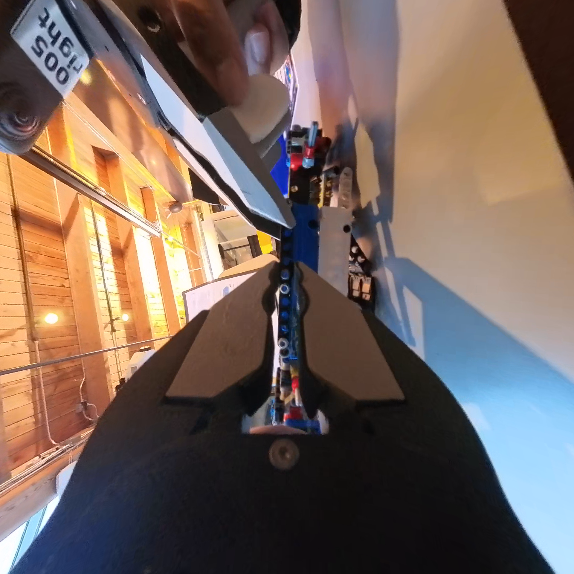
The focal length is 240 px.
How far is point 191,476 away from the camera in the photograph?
0.153 feet

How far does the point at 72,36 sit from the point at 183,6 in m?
0.074

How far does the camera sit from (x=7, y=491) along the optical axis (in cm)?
172.3

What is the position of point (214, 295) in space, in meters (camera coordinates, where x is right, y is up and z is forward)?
(-0.227, -0.027, 0.749)

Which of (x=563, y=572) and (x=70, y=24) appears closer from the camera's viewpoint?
(x=563, y=572)

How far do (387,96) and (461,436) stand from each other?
5.35 inches

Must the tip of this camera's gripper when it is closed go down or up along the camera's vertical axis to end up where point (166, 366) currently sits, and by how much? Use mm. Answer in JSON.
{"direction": "down", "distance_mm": 39}

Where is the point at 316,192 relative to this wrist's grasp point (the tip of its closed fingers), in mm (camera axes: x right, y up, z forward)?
(21, 51, 17)

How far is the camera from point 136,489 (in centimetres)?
4.5

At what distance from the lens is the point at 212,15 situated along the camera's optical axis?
0.368 feet

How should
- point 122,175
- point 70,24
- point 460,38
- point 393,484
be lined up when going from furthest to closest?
point 122,175 → point 70,24 → point 460,38 → point 393,484

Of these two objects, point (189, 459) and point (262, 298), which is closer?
point (189, 459)

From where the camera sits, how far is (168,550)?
38mm

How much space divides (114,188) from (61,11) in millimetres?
6011

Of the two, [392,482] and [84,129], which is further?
[84,129]

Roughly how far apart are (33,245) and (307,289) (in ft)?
13.649

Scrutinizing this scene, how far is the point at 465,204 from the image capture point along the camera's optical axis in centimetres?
8.4

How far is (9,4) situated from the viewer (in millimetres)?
105

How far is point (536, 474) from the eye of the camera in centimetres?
8.1

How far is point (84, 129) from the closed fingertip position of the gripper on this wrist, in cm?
591.1

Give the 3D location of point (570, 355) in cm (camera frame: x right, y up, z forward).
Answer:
(7.4, -1.8, 6.3)

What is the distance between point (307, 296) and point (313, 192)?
0.318 ft

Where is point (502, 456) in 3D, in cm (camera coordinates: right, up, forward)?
(8.4, -6.6, 9.4)

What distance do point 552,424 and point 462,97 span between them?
4.06 inches

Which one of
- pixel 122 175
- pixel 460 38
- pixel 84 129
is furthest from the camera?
pixel 122 175

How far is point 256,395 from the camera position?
0.072m

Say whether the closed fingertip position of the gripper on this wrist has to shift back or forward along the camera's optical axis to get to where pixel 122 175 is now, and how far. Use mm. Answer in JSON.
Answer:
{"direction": "forward", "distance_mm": 4616}
